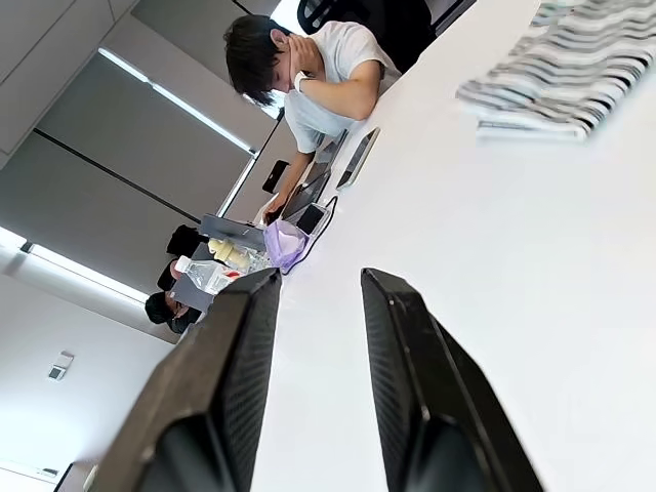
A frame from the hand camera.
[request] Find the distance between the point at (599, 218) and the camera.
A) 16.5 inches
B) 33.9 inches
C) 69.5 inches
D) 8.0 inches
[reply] D) 8.0 inches
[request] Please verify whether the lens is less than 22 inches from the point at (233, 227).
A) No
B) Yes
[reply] A) No
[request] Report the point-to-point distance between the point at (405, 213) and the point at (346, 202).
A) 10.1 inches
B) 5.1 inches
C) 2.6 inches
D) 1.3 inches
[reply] A) 10.1 inches
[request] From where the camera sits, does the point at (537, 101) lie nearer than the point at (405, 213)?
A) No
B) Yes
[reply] B) Yes
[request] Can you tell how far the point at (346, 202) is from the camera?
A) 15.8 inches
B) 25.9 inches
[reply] B) 25.9 inches
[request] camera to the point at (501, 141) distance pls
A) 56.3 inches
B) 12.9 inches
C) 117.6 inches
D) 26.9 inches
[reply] B) 12.9 inches
